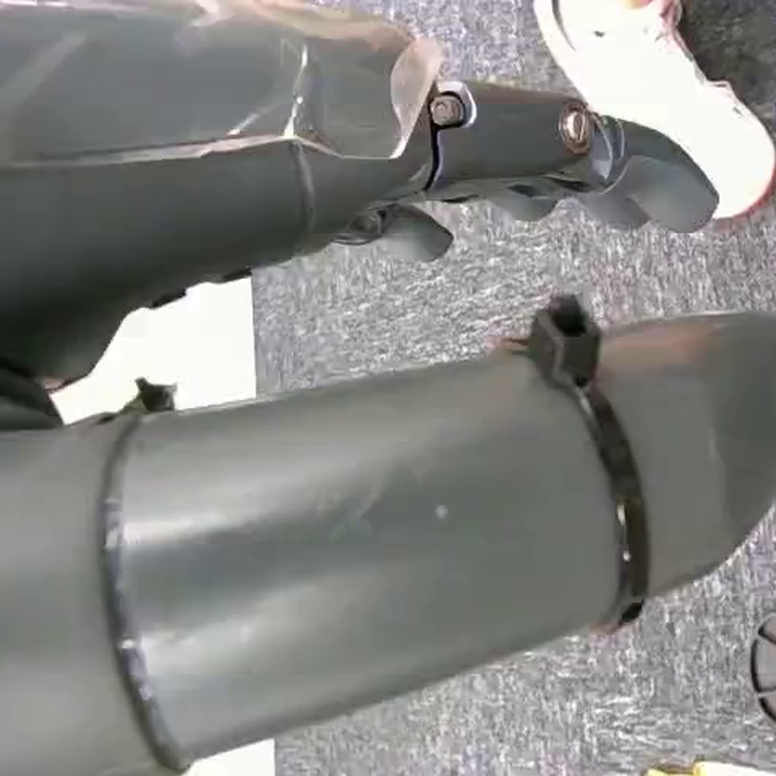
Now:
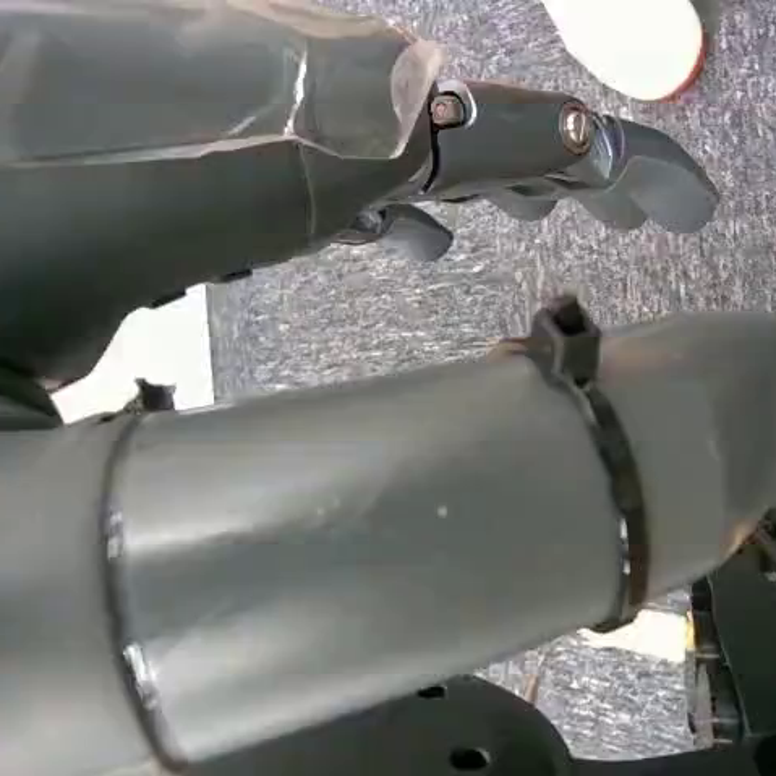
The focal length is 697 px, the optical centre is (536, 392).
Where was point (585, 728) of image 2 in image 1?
out of view
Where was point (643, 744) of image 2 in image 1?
out of view
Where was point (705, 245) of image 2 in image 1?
out of view
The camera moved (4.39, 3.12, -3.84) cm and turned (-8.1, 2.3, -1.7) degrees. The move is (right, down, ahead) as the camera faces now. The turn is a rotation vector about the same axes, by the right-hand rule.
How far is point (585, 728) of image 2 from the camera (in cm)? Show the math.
In image 1: out of view, so can't triangulate
Depth by eye ≈ 73.8 cm
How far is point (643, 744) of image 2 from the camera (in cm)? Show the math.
In image 1: out of view, so can't triangulate
Depth by eye ≈ 70.2 cm
